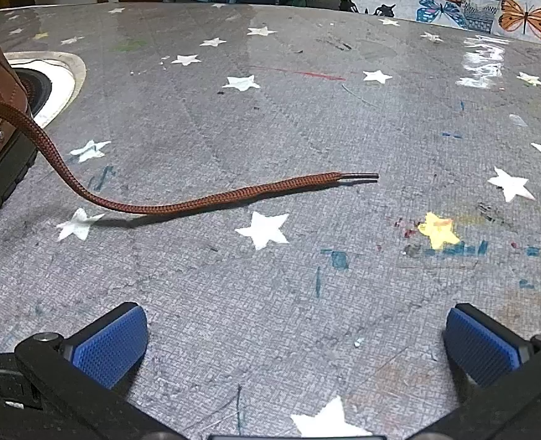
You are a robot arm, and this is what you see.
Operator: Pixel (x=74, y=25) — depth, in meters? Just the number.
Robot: 0.487
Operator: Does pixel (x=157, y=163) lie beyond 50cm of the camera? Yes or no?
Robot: no
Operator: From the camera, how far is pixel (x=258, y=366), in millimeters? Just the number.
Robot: 145
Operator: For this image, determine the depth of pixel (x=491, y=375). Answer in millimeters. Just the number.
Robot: 98
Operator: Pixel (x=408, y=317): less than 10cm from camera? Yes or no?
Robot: no
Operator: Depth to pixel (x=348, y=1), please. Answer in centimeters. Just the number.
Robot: 139.6
